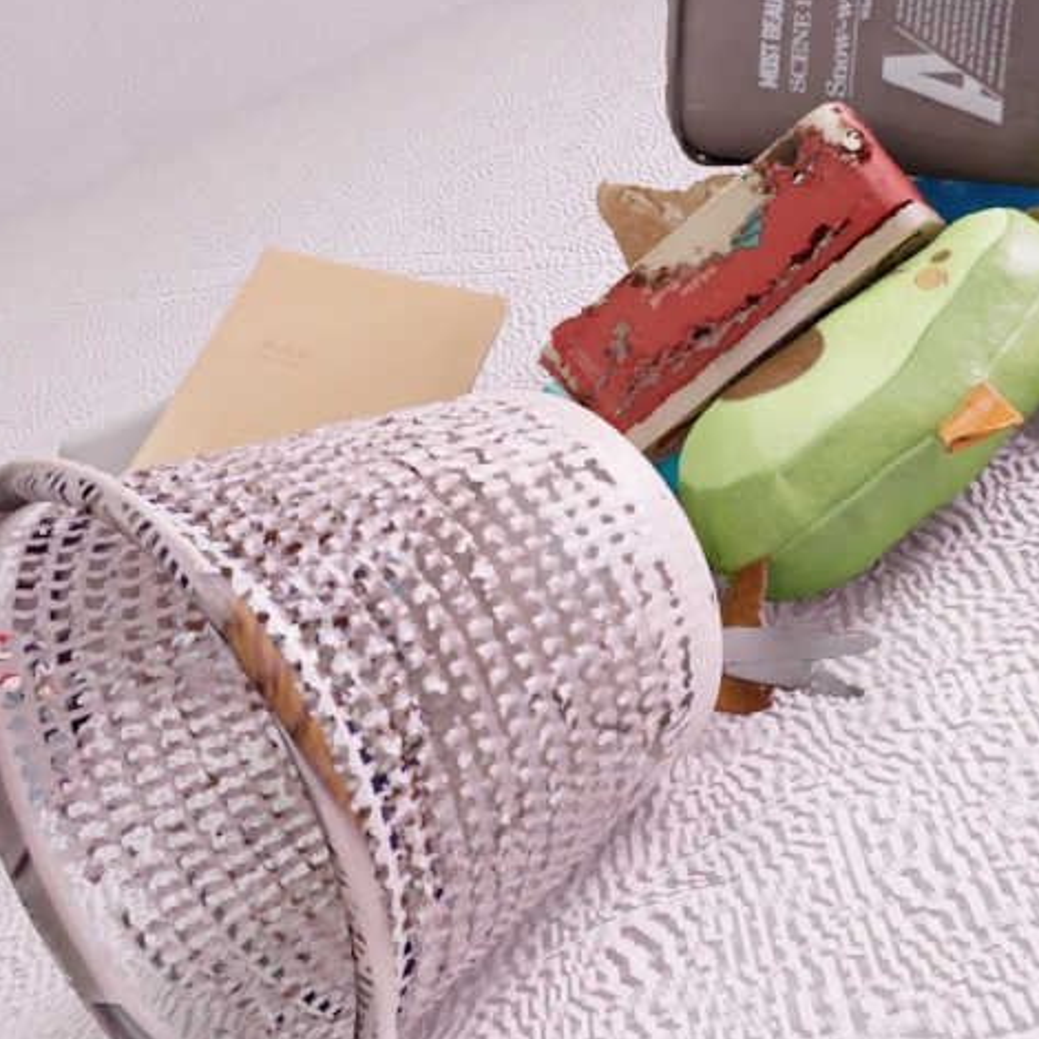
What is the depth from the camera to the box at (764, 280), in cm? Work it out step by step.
Edges: (578, 404), (888, 156)
Real size parallel to the image plane: about 16.8 cm
Size in the image = sqrt((888 - 578)^2 + (404 - 156)^2) = 397 px
Focal length: about 2030 px
Distance = focal length * real size / size in the image = 2030 * 16.8 / 397 = 85.9 cm
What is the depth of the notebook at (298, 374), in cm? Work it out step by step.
Edges: (164, 405), (502, 325)
Real size parallel to the image plane: about 18.6 cm
Size in the image = sqrt((502 - 164)^2 + (405 - 325)^2) = 347 px
Distance = focal length * real size / size in the image = 2030 * 18.6 / 347 = 108.8 cm
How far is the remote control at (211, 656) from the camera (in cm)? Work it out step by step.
Edges: (131, 640), (353, 640)
Real size parallel to the image plane: about 10.9 cm
Size in the image = 353 - 131 = 222 px
Distance = focal length * real size / size in the image = 2030 * 10.9 / 222 = 99.7 cm
